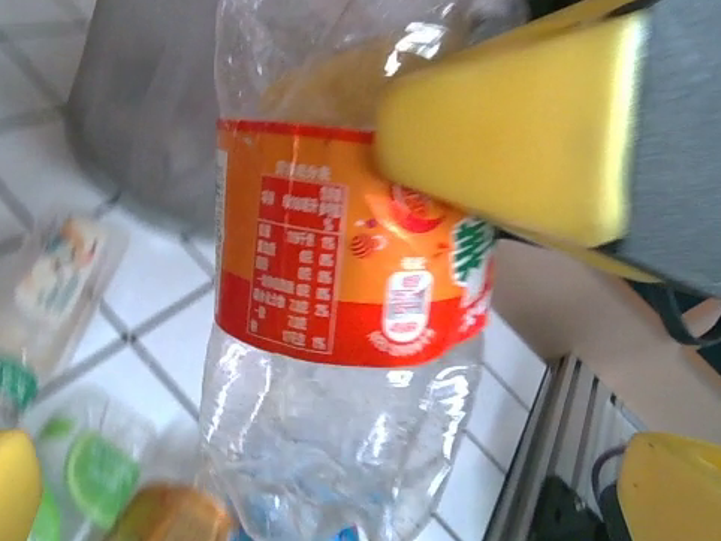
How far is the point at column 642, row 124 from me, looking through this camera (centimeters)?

approximately 8.8 centimeters

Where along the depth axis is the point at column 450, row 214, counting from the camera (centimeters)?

approximately 10.2 centimeters

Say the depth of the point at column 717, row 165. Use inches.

approximately 3.9 inches

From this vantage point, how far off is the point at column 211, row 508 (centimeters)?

approximately 30.4 centimeters

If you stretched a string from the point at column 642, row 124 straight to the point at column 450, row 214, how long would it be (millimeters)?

approximately 31 millimeters

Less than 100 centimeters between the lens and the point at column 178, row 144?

yes

